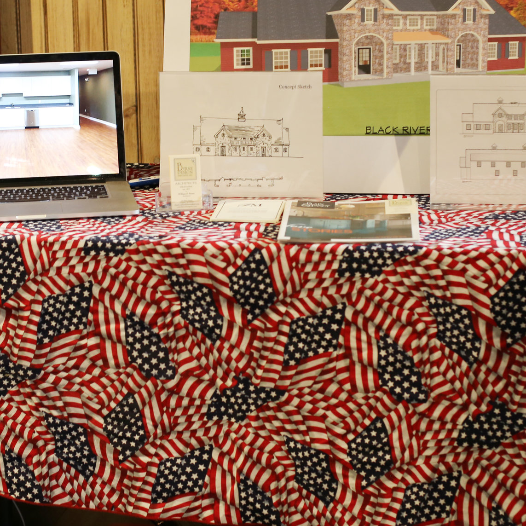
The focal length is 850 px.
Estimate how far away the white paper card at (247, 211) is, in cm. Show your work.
Edges: (213, 211), (282, 211)
Real size ≈ 13.8 cm
Size in the image = 282 - 213 = 69 px
Depth = focal length × real size / size in the image = 850 × 13.8 / 69 = 170.0 cm
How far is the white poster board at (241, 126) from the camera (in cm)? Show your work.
Edges: (160, 136), (323, 137)
Real size ≈ 34.5 cm
Size in the image = √((323 - 160)² + (137 - 136)²) = 163 px
Depth = focal length × real size / size in the image = 850 × 34.5 / 163 = 179.9 cm
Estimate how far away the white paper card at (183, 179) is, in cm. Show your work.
Edges: (184, 154), (186, 209)
Real size ≈ 11.4 cm
Size in the image = √((186 - 184)² + (209 - 154)²) = 55 px
Depth = focal length × real size / size in the image = 850 × 11.4 / 55 = 176.2 cm
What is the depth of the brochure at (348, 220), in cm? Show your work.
Edges: (282, 219), (418, 219)
Real size ≈ 25.6 cm
Size in the image = 418 - 282 = 136 px
Depth = focal length × real size / size in the image = 850 × 25.6 / 136 = 160.0 cm
